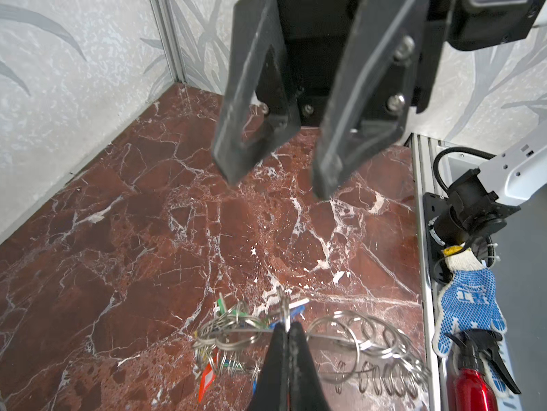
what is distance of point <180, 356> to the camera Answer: ~33.4 centimetres
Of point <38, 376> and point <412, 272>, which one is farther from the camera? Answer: point <412, 272>
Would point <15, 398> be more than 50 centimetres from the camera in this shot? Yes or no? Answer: no
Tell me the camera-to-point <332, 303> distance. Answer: ~38.1 centimetres
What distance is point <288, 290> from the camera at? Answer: ~38.8 centimetres
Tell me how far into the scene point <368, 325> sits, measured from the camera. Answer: ~36.4 centimetres
